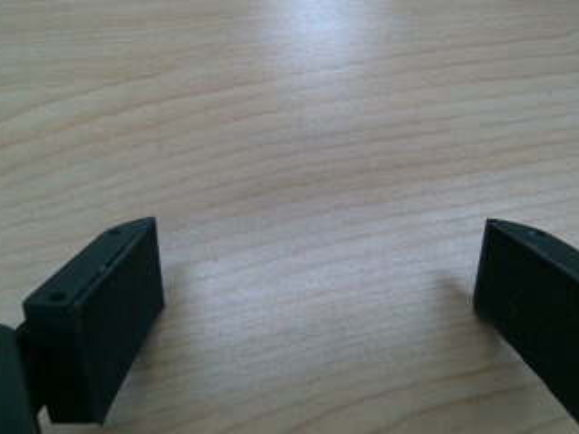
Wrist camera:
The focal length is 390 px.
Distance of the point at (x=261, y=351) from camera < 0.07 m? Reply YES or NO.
NO.
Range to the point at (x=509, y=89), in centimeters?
13.8 cm.
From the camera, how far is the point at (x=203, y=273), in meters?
0.106 m.
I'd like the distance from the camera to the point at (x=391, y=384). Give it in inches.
3.7 in.
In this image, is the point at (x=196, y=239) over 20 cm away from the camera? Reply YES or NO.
NO.
